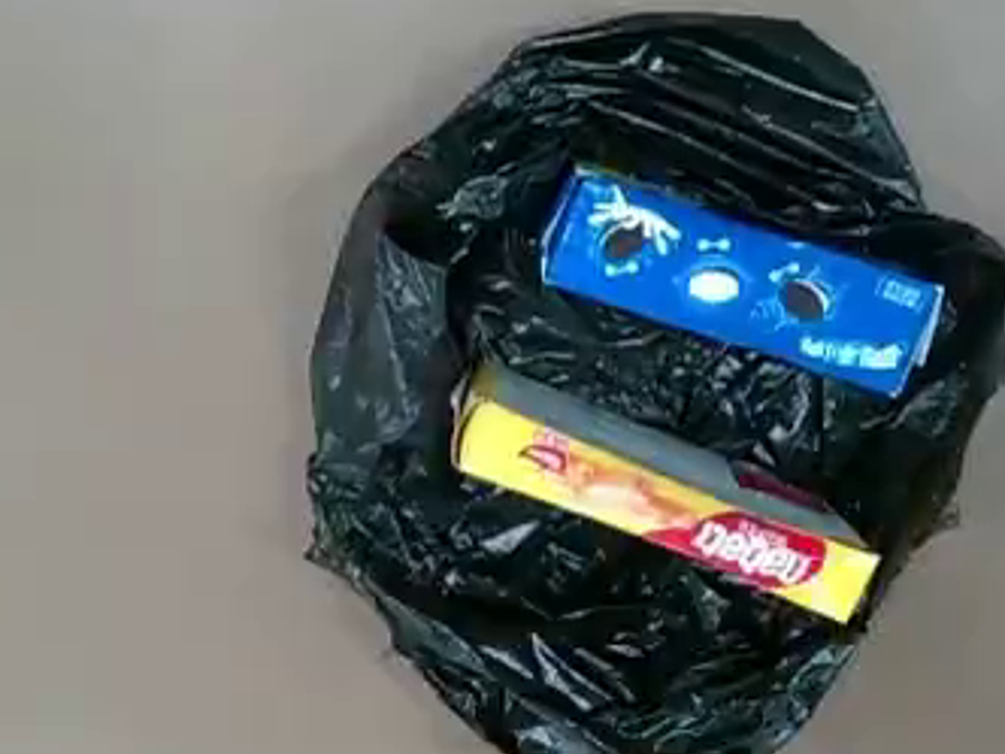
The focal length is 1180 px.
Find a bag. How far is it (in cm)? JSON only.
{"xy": [552, 646], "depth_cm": 59.7}
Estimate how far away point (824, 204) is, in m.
0.532
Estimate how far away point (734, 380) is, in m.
0.594
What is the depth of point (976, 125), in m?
0.565
